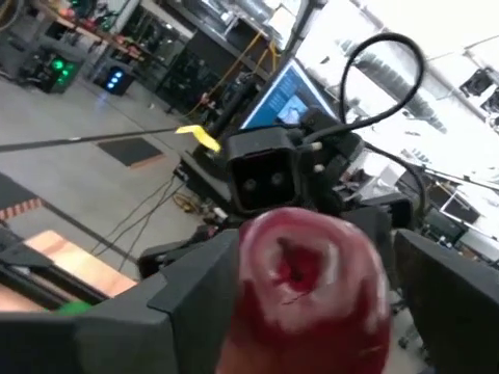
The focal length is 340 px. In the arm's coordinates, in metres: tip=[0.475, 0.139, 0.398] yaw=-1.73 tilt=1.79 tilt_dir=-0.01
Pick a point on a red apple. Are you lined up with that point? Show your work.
Red apple: pixel (312, 320)
Going straight down, the gripper lands at: (284, 290)
Offset right in the image ≈ 0.012 m
Offset up in the image ≈ -0.004 m
Image right, in the arm's axes = (cos(yaw), sin(yaw)) = (cos(-1.73), sin(-1.73)) = (-0.159, -0.987)
Image up, in the arm's axes = (-sin(yaw), cos(yaw)) = (0.987, -0.159)
Move = offset right × image right + offset up × image up = 0.012 × (-0.159, -0.987) + (-0.004) × (0.987, -0.159) = (-0.006, -0.011) m
New position = tip + move = (0.475, 0.139) + (-0.006, -0.011) = (0.469, 0.128) m
Length of the move = √((-0.006)² + (-0.011)²) = 0.013 m
Lined up (within 0.02 m)? 0.013 < 0.02, so yes
